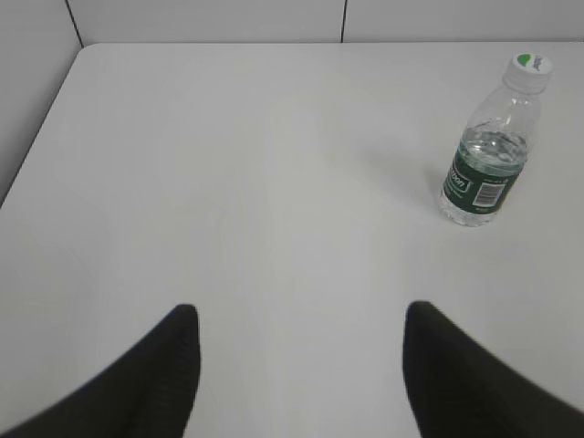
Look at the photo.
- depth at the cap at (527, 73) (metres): 0.344
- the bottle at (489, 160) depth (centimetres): 37.6
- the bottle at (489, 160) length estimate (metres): 0.159
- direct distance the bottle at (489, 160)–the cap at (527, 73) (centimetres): 7.2
